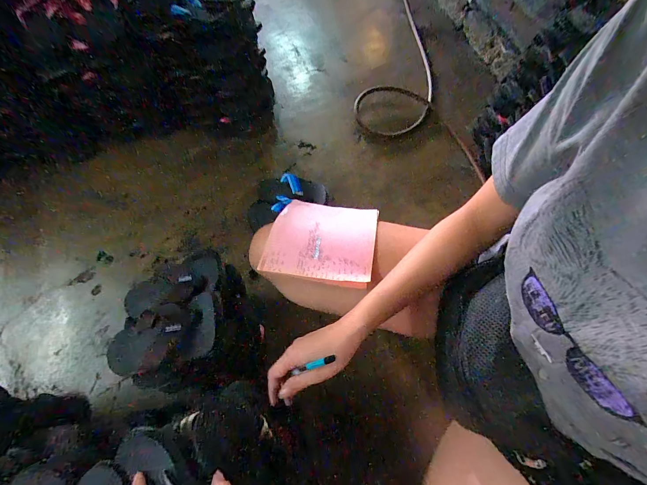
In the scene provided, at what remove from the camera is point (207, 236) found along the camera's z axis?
0.76 metres

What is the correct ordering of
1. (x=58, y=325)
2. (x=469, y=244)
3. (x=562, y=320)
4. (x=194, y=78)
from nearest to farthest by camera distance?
(x=562, y=320)
(x=469, y=244)
(x=58, y=325)
(x=194, y=78)

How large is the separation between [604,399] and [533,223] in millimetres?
125

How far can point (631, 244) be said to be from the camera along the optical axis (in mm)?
180

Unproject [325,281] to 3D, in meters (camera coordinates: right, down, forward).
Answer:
(0.002, 0.056, 0.415)

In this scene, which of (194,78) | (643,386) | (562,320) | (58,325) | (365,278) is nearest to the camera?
(643,386)

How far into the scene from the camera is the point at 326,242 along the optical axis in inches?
17.56

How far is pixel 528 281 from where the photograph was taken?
23.5 cm

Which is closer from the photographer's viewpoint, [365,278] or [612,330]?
[612,330]

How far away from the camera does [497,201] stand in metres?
0.35

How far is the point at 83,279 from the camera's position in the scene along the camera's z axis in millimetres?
708

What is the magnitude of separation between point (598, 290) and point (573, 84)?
0.16 m

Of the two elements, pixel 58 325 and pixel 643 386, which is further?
pixel 58 325

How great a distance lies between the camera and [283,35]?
1.08 meters

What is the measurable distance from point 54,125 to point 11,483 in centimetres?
59.3

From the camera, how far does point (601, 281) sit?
0.632ft

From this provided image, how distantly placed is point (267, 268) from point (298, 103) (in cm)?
72.8

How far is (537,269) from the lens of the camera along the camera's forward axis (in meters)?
0.22

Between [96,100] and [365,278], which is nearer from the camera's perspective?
[365,278]

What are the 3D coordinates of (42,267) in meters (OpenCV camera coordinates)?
(-0.665, 0.060, 0.694)

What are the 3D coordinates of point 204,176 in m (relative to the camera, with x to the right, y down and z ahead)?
(-0.299, -0.166, 0.739)

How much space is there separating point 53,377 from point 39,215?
1.186 feet

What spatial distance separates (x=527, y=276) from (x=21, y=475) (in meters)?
0.59
